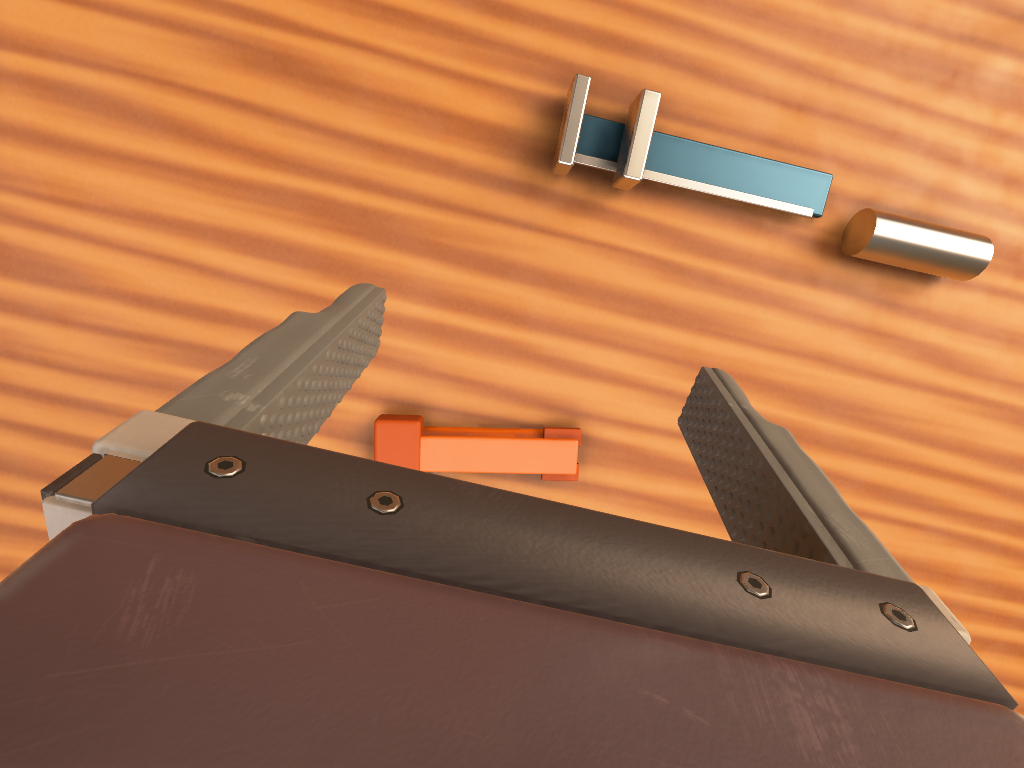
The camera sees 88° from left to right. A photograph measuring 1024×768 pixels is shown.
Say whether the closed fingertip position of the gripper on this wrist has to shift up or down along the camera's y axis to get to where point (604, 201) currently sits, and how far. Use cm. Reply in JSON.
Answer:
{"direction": "up", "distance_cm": 10.8}

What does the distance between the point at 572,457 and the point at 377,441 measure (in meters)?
0.126

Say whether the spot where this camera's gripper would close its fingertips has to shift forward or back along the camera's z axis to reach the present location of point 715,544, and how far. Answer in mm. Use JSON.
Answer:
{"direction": "back", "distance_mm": 109}

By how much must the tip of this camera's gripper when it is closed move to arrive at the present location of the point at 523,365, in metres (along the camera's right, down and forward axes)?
(-0.001, -0.003, 0.166)

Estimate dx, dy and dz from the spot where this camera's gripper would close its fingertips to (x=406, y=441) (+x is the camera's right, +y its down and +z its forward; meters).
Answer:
(-0.076, 0.046, 0.149)

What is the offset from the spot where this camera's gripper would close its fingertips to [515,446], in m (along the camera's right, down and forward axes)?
(-0.007, 0.050, 0.155)

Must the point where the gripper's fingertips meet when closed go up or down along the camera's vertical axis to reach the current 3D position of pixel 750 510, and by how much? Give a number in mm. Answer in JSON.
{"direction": "down", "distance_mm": 41}

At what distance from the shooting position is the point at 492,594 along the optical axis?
0.060m

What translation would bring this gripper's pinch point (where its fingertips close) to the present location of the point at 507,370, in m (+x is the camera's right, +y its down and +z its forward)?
(-0.012, 0.000, 0.166)

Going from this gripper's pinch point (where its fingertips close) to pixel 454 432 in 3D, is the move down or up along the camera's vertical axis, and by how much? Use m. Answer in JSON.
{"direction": "down", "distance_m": 0.041}

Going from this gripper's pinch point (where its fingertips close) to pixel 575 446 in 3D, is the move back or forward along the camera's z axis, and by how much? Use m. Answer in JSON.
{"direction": "forward", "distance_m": 0.158}

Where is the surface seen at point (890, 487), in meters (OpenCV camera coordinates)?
(0.276, 0.075, 0.383)

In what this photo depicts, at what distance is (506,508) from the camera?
7.3 cm

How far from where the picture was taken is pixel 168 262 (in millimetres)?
326

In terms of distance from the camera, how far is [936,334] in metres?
0.366

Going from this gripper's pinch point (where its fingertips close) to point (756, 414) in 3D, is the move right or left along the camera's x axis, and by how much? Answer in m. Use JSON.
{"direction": "right", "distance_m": 0.062}

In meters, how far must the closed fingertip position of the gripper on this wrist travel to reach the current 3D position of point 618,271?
0.183

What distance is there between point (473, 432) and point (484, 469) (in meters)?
0.026

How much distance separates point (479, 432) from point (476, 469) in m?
0.024

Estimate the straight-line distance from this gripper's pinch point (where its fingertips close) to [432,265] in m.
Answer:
0.176
